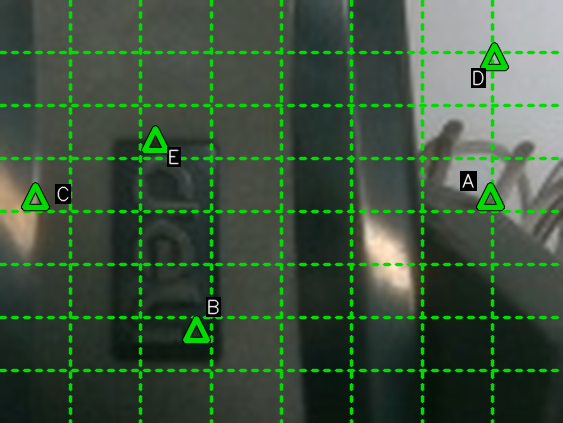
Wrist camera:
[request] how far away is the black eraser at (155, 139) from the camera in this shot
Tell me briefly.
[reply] About 7.8cm.
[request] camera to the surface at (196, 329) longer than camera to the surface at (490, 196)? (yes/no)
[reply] No.
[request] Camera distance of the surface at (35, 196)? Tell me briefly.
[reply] 7.6cm from the camera.
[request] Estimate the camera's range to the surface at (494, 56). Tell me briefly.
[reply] Maybe 13.6cm.
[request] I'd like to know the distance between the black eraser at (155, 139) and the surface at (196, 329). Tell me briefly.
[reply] Around 1.7cm, point to point.
